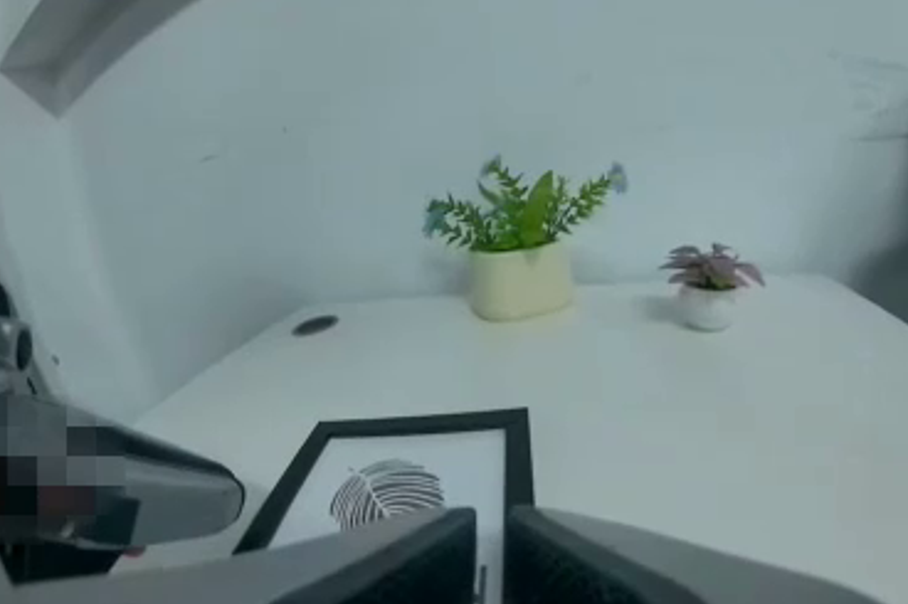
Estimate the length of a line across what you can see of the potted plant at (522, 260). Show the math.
Physical size ≈ 15.8 cm
Endpoints: (520, 315), (526, 180)
Size in pixels = sqrt((526 - 520)^2 + (315 - 180)^2) = 135 px
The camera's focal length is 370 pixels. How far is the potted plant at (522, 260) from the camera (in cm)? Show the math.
Depth = focal length * physical size / size in pixels = 370 * 15.8 / 135 = 43.3 cm
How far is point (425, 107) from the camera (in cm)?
45.6
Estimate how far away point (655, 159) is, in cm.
43.7
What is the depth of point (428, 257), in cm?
54.2
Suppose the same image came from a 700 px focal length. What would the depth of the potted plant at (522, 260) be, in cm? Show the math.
Depth = focal length * physical size / size in pixels = 700 * 15.8 / 135 = 81.9 cm
